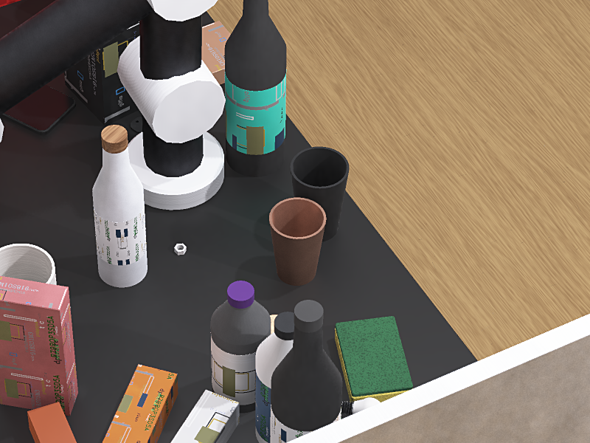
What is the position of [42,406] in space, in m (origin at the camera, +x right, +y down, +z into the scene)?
(-0.291, 0.213, 2.510)

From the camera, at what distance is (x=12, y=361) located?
2461mm

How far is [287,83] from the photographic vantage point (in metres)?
4.26

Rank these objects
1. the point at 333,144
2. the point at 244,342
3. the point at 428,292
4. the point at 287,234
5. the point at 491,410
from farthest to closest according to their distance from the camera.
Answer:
the point at 333,144 → the point at 428,292 → the point at 287,234 → the point at 244,342 → the point at 491,410

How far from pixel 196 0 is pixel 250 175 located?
33.5cm

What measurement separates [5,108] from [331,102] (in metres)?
1.67

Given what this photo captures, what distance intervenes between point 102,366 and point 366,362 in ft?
1.02

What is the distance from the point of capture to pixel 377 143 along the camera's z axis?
4.15 metres

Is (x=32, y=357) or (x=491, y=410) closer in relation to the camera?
(x=491, y=410)

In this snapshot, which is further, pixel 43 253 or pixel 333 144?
pixel 333 144

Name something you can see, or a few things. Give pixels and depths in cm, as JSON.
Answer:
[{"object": "bottle", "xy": [304, 381], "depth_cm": 227.4}]

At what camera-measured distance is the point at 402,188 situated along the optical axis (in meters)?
4.07

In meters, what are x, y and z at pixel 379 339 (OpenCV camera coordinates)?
(0.099, 0.138, 2.565)

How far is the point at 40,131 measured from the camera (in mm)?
2824

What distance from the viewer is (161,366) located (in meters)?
2.57

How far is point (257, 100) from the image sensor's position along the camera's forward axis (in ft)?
8.81

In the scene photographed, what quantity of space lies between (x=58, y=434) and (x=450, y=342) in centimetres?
48.3

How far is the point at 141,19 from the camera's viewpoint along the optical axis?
257.3 centimetres
